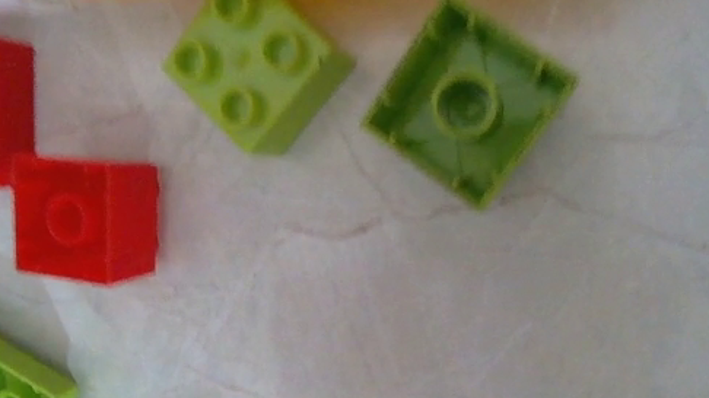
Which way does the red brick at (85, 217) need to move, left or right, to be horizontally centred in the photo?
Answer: Right
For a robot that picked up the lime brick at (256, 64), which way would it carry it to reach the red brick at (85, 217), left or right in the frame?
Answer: Left
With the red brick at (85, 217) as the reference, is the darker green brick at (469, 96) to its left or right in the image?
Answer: Right
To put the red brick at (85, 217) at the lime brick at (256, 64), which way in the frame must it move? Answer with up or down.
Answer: Up
